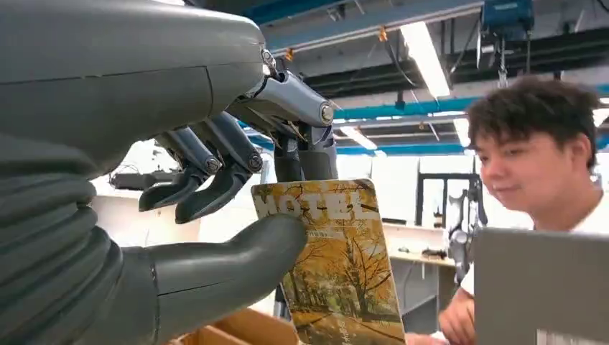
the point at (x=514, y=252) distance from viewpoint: 20 cm
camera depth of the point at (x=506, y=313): 21 cm
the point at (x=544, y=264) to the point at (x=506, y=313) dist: 4 cm
